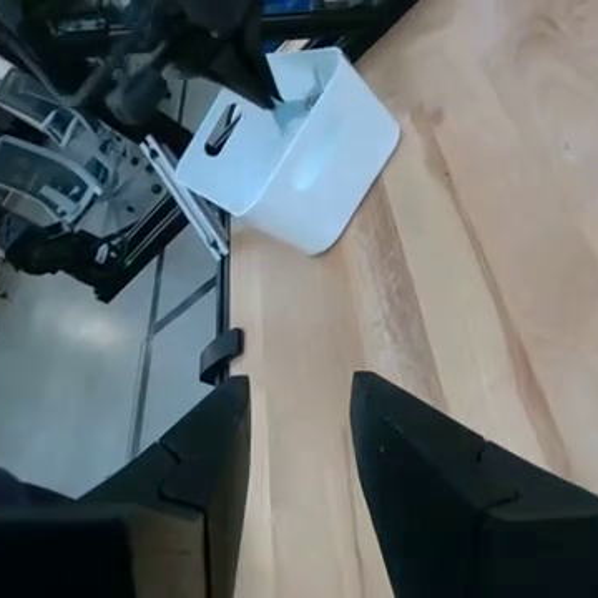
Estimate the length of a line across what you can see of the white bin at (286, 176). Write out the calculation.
Physical size: about 12.8 cm
Edges: (243, 221), (346, 59)
Apparent size = sqrt((346 - 243)^2 + (221 - 59)^2) = 192 px
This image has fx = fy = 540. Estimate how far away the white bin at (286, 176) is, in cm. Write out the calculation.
Depth = focal length * physical size / apparent size = 540 * 12.8 / 192 = 36.0 cm
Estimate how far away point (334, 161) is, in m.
0.378
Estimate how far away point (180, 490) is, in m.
0.061
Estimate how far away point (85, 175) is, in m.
3.285
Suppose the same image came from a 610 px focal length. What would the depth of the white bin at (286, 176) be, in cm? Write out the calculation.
Depth = focal length * physical size / apparent size = 610 * 12.8 / 192 = 40.7 cm
